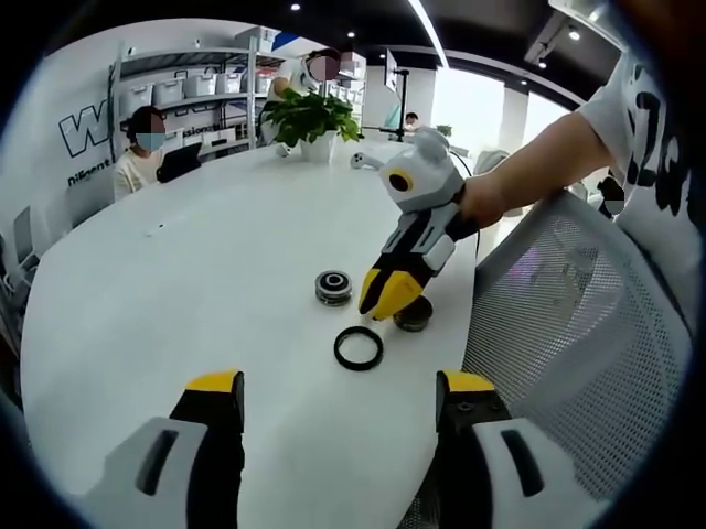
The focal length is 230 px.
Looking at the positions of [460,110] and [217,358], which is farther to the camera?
[460,110]

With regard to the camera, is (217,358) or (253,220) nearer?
(217,358)

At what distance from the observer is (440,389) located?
0.092m

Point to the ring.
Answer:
[359,348]

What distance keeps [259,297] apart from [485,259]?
0.341 meters

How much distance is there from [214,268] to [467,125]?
550.1cm

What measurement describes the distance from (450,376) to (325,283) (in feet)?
0.598

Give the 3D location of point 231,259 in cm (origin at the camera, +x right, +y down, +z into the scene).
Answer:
(-17.4, -1.3, 31.0)

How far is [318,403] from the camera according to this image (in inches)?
6.61

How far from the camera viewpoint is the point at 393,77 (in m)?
1.551

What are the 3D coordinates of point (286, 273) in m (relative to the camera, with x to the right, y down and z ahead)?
(-0.083, 0.007, 0.296)

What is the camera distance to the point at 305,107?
2.338 ft

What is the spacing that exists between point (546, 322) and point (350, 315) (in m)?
0.217

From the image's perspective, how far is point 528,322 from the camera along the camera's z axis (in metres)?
0.196

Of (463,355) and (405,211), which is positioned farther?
(405,211)

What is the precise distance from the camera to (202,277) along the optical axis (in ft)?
0.903

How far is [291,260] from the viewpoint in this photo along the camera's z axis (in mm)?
320

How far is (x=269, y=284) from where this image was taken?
0.276m
